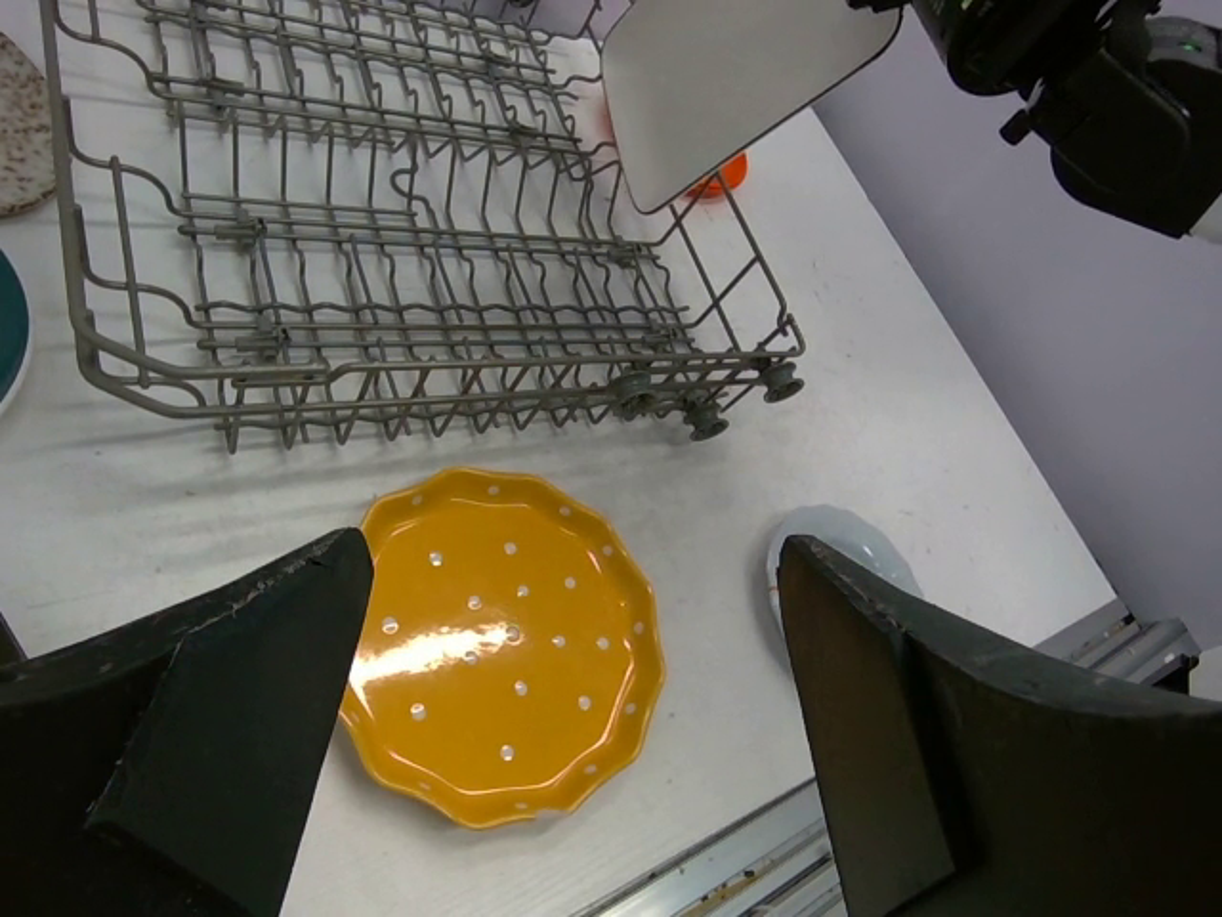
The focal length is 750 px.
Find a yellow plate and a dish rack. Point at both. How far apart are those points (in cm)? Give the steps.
Yellow plate: at (506, 679), depth ≈ 41.0 cm
Dish rack: at (375, 228), depth ≈ 51.4 cm
Offset in the image plane ≈ 29.8 cm
Depth offset = 51.4 - 41.0 = 10.4 cm
Straight-line distance = √(offset in the image plane² + depth offset²) = √(29.8² + 10.4²) = 31.6 cm
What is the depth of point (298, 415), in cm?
38.8
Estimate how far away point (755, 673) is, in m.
0.495
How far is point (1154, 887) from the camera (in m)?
0.053
